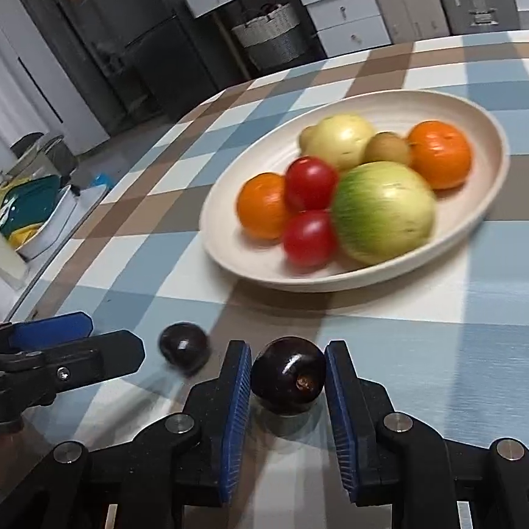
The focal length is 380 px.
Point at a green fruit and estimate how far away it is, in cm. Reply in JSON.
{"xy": [381, 212], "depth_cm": 14.9}
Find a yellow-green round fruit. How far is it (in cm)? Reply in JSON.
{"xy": [388, 146], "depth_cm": 17.8}
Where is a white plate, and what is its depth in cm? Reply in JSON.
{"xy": [391, 110], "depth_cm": 26.6}
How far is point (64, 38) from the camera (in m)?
2.11
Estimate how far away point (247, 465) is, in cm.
14.0
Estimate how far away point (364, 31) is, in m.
1.54
